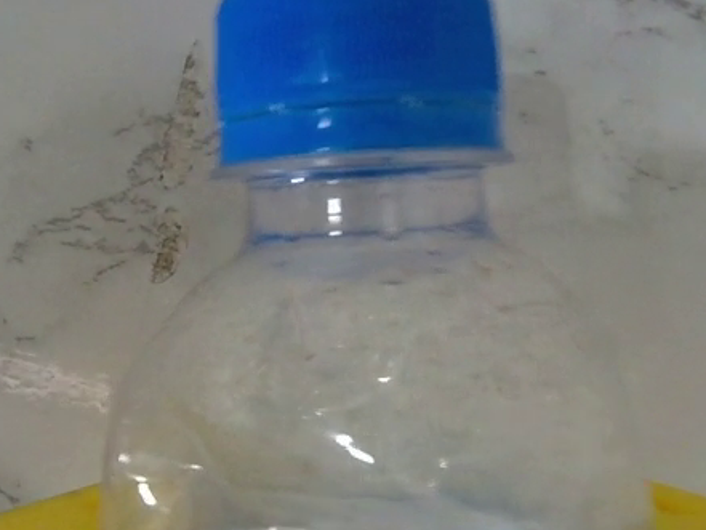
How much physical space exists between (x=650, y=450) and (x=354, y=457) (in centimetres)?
6.4

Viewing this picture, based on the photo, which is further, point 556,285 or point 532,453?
point 556,285

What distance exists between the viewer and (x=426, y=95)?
7.6 cm

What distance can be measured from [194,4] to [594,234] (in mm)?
69

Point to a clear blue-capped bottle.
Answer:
[372,353]

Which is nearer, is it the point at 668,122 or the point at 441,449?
the point at 441,449

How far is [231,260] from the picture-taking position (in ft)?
0.32

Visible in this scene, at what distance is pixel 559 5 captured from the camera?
0.301ft

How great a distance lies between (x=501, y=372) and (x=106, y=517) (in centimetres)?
4.9

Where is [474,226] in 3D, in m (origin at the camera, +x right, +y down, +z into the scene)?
(0.018, -0.006, 0.094)

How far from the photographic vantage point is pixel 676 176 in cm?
9.6

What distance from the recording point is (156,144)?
0.10m

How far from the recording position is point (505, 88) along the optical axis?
94 mm

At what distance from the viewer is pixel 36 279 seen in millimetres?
98

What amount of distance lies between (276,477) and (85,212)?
54 mm

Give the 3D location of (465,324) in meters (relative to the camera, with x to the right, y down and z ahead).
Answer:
(0.013, 0.007, 0.072)

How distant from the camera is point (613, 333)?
0.326 feet
